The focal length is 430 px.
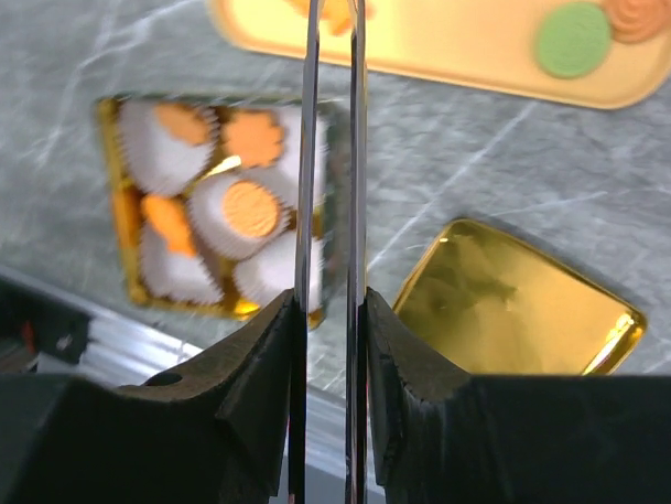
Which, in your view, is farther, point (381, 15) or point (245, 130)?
point (245, 130)

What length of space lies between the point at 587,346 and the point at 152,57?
42.3cm

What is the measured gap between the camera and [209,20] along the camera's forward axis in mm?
320

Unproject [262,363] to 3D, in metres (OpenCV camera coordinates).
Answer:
(-0.016, 0.024, 0.095)

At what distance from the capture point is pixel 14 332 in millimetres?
462

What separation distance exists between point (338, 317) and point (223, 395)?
1.068ft

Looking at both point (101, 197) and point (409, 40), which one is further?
point (101, 197)

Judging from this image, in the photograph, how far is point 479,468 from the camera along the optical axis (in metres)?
0.033

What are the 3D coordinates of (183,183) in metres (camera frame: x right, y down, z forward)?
(-0.123, -0.056, 0.353)

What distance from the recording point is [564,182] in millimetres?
310

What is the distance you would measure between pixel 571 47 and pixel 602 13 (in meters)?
0.024

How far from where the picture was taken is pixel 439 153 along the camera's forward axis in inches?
12.65

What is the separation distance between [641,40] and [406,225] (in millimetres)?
194

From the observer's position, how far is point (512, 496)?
0.094 feet

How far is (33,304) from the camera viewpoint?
1.488 ft

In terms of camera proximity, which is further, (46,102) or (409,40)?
(46,102)

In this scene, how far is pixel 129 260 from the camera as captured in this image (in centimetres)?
36.4

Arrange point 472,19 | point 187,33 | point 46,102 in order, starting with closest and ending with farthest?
point 472,19, point 187,33, point 46,102

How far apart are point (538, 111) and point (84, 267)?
0.429 metres

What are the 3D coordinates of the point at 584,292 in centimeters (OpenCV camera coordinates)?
(19.7, 3.2, 33.6)

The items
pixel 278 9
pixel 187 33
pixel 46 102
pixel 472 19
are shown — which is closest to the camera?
pixel 472 19

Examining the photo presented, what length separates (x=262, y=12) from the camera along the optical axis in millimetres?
308

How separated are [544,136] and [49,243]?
0.457 meters
